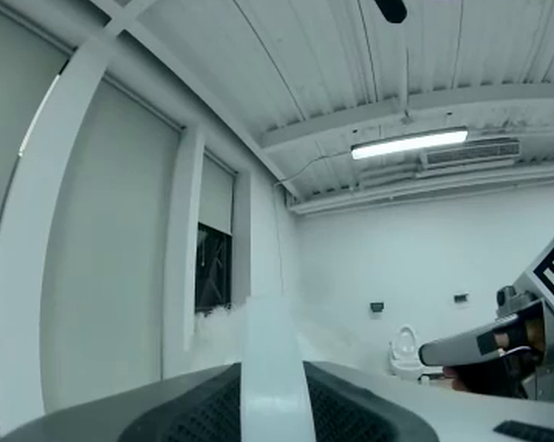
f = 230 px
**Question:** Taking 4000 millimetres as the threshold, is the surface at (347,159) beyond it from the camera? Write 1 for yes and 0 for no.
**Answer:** 0

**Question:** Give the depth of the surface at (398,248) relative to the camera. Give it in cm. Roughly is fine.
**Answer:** About 299 centimetres.

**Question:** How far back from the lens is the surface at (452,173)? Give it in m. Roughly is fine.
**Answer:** Maybe 2.55 metres.

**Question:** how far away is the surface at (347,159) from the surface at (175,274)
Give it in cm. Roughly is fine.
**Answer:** Approximately 240 centimetres.

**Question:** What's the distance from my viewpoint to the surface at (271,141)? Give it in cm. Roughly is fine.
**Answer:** That's 231 centimetres.

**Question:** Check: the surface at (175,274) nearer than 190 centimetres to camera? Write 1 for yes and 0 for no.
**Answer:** 1

